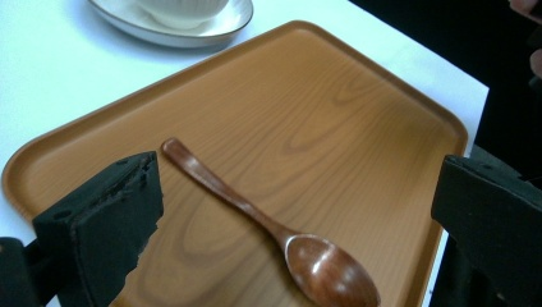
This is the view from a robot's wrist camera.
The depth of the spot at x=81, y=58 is 250 millimeters.
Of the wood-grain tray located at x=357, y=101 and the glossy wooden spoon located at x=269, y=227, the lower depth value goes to the glossy wooden spoon.
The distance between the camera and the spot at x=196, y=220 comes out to 186 millimeters.
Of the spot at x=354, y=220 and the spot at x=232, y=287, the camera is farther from the spot at x=354, y=220.
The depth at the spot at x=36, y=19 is 264 millimeters.
